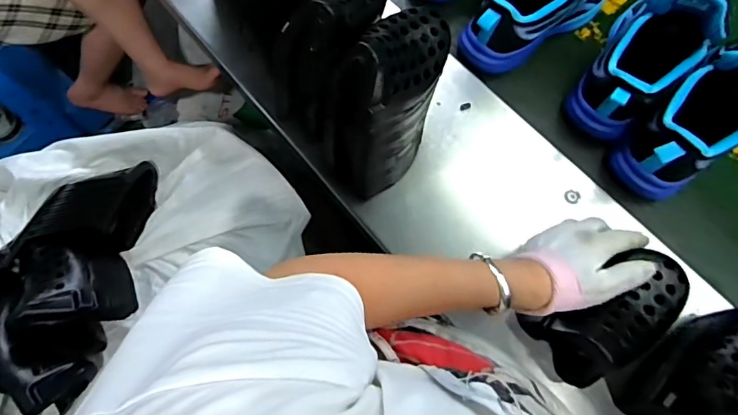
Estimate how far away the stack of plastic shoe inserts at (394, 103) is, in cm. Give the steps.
Opposite edges: (420, 7), (358, 198)
True span ≈ 20.2 cm
Apparent span = √((420 - 358)² + (198 - 7)²) = 201 px
Focal length ≈ 490 px
Distance = focal length × true span / apparent span = 490 × 20.2 / 201 = 49.2 cm
